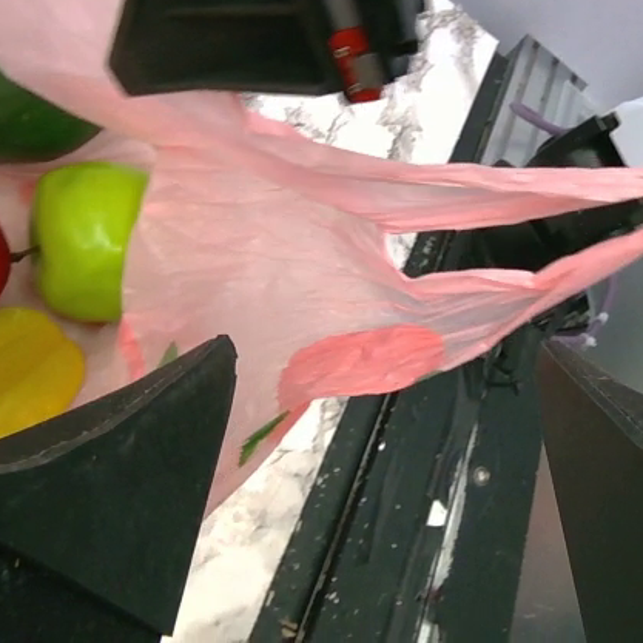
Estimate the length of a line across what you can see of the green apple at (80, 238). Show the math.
True span ≈ 7.4 cm
Edge pixels: (65, 316), (96, 162)
Apparent span = √((96 - 65)² + (316 - 162)²) = 157 px
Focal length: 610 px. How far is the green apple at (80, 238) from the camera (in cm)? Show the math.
Depth = focal length × true span / apparent span = 610 × 7.4 / 157 = 28.8 cm
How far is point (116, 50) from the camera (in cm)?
17.5
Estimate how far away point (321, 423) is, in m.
0.360
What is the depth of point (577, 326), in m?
0.512
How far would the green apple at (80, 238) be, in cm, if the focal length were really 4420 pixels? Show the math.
Depth = focal length × true span / apparent span = 4420 × 7.4 / 157 = 208.3 cm
